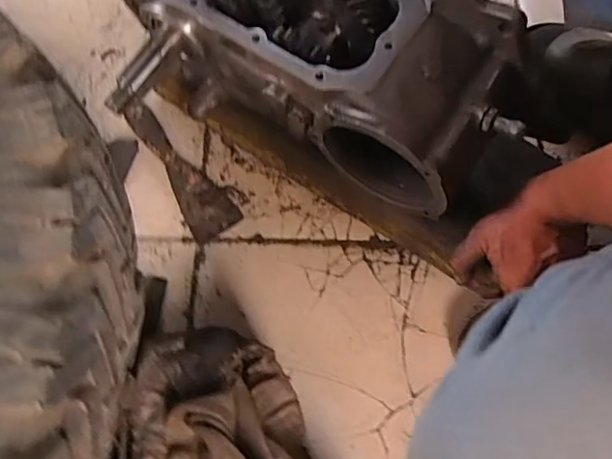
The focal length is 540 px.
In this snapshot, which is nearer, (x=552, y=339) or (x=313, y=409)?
(x=552, y=339)

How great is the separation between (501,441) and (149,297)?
1.484ft

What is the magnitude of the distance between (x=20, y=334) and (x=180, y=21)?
279 mm

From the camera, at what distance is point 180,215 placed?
0.616m

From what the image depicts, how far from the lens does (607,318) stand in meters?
0.220

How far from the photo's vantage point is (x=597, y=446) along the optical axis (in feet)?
0.612

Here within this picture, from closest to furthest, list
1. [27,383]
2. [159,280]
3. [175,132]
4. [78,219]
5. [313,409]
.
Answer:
[27,383] < [78,219] < [313,409] < [159,280] < [175,132]

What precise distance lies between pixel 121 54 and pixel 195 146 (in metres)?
0.162

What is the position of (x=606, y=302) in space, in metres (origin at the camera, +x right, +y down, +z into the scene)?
(0.129, 0.032, 0.229)

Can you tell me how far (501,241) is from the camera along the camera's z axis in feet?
1.585

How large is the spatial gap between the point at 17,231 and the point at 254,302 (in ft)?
0.815

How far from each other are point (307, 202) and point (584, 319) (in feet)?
1.380

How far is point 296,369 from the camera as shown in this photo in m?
0.551

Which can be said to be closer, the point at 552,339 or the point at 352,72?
the point at 552,339

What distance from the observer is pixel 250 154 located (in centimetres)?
64.4

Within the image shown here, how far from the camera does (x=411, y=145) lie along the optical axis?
0.421 m

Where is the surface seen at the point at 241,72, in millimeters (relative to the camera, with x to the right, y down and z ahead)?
(-58, -140, 488)

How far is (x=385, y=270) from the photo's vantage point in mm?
594

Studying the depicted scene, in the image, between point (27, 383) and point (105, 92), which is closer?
point (27, 383)

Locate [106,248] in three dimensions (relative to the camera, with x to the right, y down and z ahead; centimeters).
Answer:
(-16.2, 1.6, 44.4)

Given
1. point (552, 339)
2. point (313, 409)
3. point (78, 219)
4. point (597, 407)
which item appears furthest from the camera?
point (313, 409)

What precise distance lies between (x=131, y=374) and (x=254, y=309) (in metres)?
0.151

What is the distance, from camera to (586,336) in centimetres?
21.4
